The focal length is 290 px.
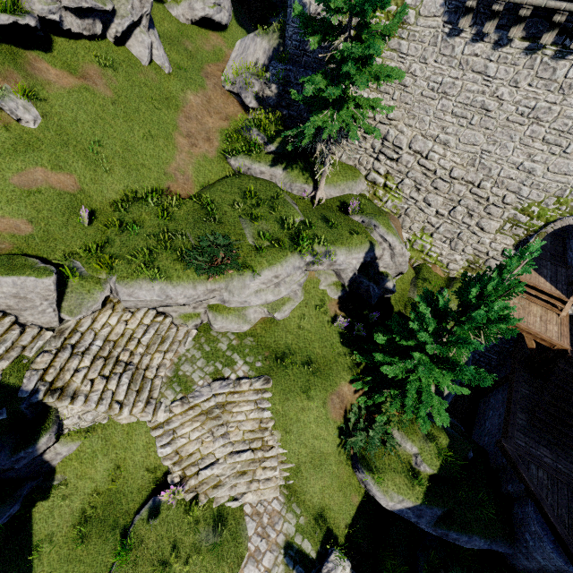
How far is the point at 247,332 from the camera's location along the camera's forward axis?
12039 mm

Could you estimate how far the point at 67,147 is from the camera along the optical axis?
36.0ft

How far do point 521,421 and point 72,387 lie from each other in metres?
16.6

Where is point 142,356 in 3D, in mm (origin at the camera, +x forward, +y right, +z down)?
(10438, -5235, 2560)

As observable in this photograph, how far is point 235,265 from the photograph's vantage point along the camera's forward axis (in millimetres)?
10492

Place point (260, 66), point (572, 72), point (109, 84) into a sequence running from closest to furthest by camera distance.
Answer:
point (572, 72) → point (109, 84) → point (260, 66)

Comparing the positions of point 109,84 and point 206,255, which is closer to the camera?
point 206,255

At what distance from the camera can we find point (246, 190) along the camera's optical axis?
44.5 ft

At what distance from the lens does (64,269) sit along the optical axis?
924 centimetres

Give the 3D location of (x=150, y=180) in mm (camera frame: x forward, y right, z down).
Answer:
(12695, -6010, -4701)

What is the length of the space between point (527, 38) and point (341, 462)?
16.4 metres

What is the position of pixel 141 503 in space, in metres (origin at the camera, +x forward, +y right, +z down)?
(9.16, -4.62, 6.94)

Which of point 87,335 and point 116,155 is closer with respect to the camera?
point 87,335

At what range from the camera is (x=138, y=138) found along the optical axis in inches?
504

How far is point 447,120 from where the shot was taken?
12.4 metres

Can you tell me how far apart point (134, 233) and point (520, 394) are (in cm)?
1768

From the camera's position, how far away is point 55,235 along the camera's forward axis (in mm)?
10047

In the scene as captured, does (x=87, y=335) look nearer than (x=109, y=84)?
Yes

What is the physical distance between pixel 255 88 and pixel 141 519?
62.4ft

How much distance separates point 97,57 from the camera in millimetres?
12398

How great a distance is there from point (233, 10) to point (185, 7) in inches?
209

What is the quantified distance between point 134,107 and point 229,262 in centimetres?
914

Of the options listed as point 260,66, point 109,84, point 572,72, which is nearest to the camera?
point 572,72
